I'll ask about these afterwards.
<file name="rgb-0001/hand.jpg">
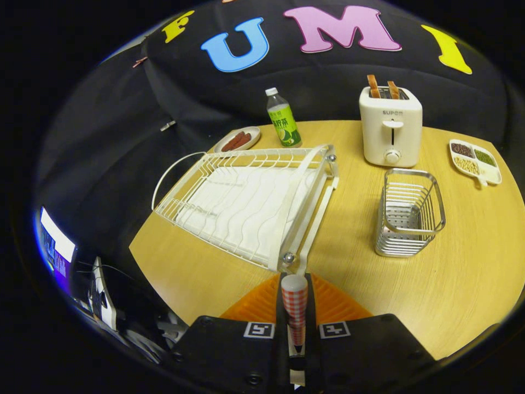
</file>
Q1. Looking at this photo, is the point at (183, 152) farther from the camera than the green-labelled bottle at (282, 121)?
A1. yes

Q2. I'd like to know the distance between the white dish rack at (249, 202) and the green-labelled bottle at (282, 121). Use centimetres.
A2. 25.0

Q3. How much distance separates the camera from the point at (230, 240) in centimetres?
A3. 35.0

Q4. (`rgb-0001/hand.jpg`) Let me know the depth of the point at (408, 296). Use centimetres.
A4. 13.6

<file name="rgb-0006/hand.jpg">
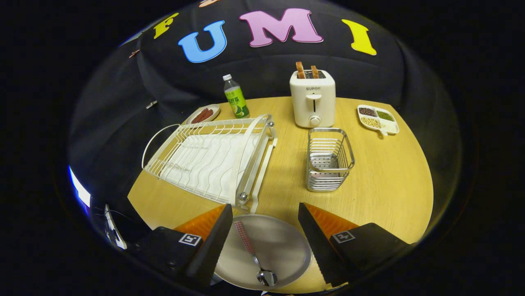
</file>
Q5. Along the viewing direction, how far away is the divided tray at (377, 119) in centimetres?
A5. 31.7

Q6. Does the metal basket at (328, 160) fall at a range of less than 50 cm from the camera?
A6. yes

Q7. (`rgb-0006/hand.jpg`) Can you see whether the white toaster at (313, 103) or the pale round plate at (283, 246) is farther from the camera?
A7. white toaster

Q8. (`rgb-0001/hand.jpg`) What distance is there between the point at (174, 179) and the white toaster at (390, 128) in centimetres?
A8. 109.0

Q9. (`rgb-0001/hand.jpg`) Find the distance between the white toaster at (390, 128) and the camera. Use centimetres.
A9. 23.0

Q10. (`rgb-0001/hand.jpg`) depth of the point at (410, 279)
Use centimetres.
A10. 15.1

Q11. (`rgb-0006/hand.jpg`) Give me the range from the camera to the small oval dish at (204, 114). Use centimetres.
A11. 61.4

